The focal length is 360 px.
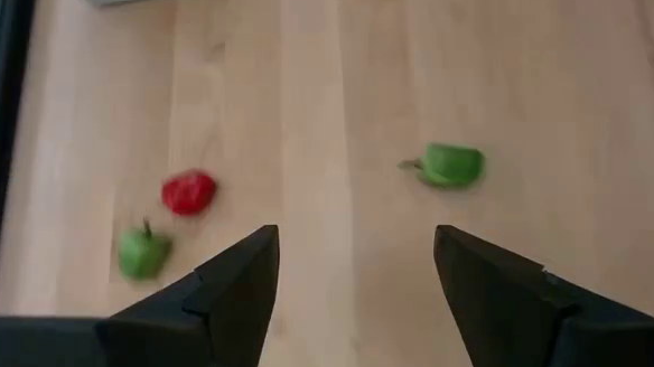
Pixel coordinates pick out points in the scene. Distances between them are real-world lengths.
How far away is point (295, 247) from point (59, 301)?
0.647 feet

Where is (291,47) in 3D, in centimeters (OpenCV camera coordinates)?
(-2.7, -10.4, 27.8)

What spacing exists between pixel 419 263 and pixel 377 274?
0.027 metres

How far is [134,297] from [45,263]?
9.3cm

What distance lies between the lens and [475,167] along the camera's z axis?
0.684ft

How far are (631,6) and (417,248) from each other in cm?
20.2

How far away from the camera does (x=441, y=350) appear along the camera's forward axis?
0.210m

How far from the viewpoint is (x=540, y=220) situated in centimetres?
21.2

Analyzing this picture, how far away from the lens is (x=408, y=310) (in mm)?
219

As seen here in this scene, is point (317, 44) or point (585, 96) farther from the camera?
point (317, 44)

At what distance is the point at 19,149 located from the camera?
0.326m

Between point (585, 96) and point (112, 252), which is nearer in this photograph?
point (585, 96)

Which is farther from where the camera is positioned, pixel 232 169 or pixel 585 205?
pixel 232 169

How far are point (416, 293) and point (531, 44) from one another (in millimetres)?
177

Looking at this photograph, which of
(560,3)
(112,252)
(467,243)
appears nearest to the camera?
(467,243)

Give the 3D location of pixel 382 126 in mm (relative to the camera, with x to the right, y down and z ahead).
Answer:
(38, -38, 247)

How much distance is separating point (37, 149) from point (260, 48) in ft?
0.729

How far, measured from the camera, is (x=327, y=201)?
0.806 feet

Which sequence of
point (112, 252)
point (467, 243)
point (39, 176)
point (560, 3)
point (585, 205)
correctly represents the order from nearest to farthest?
point (467, 243)
point (585, 205)
point (560, 3)
point (112, 252)
point (39, 176)

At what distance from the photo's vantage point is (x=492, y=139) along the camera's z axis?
22.8cm

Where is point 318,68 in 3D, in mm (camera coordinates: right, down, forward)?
(-6, -85, 268)

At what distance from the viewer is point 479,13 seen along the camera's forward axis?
24.7 cm

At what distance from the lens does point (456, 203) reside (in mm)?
225
